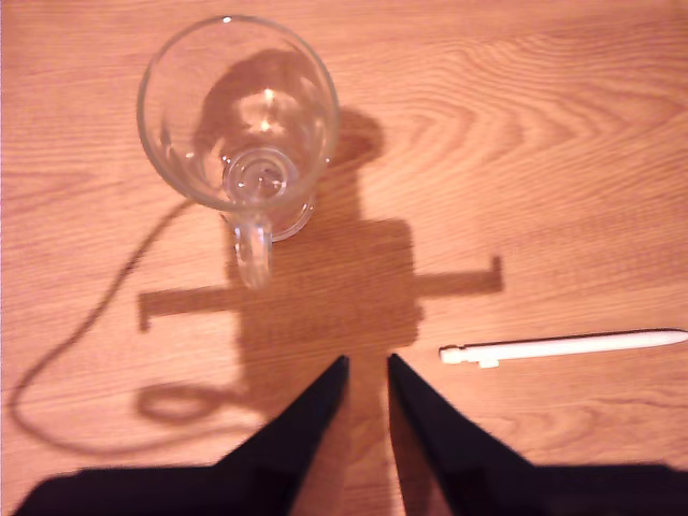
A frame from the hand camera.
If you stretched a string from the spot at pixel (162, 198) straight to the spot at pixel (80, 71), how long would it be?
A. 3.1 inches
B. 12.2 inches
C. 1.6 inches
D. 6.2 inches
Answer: A
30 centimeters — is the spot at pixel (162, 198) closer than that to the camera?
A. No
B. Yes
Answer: B
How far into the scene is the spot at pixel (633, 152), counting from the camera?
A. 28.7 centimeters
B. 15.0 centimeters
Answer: A
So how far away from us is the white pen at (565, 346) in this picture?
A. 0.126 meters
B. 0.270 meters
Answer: B
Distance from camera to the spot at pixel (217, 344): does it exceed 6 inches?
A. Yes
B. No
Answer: A
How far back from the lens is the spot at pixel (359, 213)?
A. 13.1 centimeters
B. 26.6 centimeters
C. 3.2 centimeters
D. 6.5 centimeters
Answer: B
